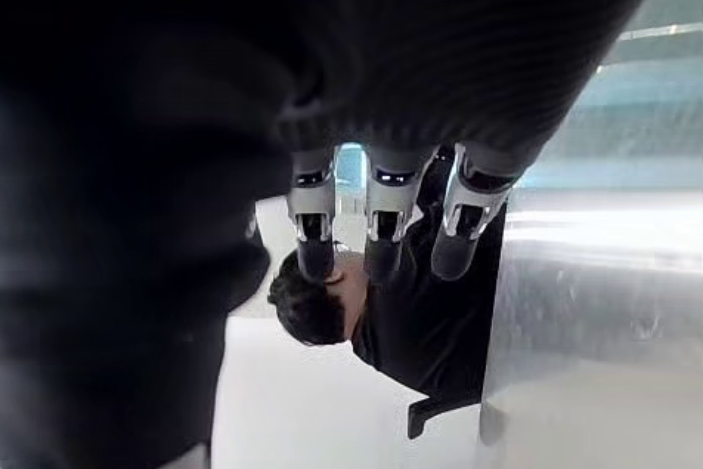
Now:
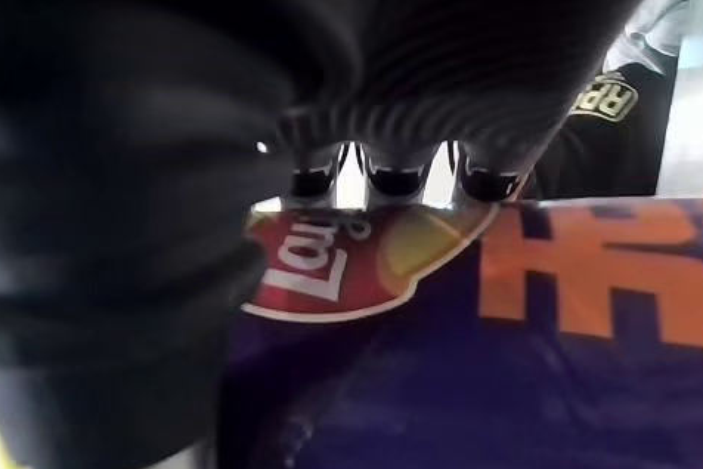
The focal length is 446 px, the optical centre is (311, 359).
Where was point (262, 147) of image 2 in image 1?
on the gripper
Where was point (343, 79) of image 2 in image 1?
on the gripper
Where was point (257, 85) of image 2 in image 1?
on the gripper
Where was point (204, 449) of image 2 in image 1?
on the gripper
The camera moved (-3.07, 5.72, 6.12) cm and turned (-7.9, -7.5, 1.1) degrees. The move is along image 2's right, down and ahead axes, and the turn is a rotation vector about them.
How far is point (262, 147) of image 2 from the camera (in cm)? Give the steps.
Match in image 1: it moves with the camera, so can't triangulate
Estimated depth ≈ 6.2 cm
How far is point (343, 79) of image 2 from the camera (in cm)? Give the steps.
Match in image 1: it moves with the camera, so can't triangulate
Estimated depth ≈ 5.7 cm
